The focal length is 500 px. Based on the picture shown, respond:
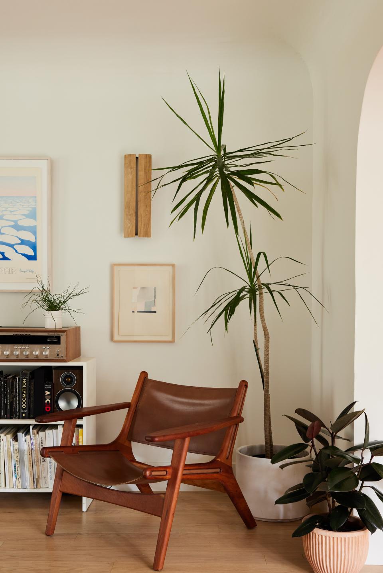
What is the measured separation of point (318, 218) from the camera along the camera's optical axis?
10.6ft

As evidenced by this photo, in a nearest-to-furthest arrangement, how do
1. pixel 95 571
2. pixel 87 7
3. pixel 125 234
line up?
pixel 95 571
pixel 87 7
pixel 125 234

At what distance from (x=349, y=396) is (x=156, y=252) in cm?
160

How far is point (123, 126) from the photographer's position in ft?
11.3

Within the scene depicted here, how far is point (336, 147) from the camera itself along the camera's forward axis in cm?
279

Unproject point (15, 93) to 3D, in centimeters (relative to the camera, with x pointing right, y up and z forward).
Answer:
(-122, 134, 345)

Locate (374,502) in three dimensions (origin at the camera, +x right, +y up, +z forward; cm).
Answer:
(86, -101, 233)

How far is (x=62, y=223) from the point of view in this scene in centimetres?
345

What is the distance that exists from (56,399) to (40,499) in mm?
668

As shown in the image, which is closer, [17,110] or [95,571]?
[95,571]

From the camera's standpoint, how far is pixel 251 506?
2.79m

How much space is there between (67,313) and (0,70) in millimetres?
1740

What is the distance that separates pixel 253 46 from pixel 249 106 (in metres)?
0.38

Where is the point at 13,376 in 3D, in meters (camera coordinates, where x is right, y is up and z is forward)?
(-1.11, -0.56, 3.10)

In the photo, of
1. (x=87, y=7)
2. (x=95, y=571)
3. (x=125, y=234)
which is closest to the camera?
(x=95, y=571)

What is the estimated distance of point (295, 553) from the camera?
2.42m

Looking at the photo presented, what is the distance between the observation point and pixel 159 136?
3439 mm

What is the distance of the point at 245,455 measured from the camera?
2.85 meters

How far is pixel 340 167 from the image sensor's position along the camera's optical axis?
2723 millimetres

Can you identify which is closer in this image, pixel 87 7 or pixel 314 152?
pixel 87 7

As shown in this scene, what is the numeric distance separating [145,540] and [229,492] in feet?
1.64

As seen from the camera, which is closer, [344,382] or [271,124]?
[344,382]

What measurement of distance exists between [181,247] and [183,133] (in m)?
0.79
